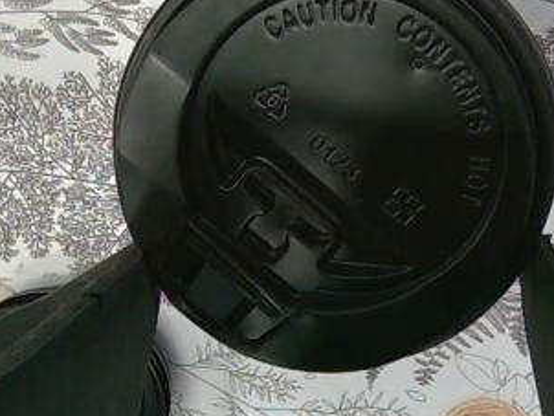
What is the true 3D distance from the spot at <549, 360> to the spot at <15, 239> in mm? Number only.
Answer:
248
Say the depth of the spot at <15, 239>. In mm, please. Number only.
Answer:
316
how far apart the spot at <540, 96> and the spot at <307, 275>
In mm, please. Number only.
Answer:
55
